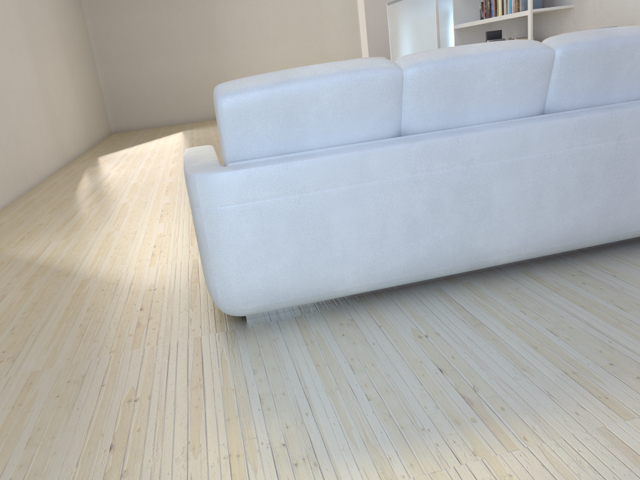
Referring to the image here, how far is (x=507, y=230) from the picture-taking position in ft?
6.69

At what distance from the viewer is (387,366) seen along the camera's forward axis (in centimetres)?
161

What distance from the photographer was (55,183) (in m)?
5.78

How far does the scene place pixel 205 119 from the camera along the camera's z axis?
11696 millimetres

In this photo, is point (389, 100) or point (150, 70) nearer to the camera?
point (389, 100)

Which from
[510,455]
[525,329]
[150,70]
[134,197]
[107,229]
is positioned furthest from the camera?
[150,70]

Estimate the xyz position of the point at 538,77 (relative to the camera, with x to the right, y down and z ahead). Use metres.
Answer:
(0.79, -0.59, 2.00)

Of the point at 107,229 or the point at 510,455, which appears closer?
the point at 510,455

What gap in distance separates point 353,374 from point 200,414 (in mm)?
438

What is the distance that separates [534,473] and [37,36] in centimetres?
764

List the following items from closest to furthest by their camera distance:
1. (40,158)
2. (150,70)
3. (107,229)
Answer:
(107,229)
(40,158)
(150,70)

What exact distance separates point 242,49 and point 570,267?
10.5 meters

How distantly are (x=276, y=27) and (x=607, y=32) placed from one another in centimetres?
1033

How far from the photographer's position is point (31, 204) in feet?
15.8

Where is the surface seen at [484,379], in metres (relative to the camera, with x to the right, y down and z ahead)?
(0.44, 0.38, 1.50)

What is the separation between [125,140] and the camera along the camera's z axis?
9.53m

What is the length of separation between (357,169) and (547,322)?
780 mm

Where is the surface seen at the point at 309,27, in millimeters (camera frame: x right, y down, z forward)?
(-217, -4472, 11646)

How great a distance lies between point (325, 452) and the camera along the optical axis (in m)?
1.29

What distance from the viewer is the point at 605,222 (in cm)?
213

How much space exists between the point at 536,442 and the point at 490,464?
0.42ft

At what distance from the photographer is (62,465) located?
53.5 inches

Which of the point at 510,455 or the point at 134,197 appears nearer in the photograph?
the point at 510,455
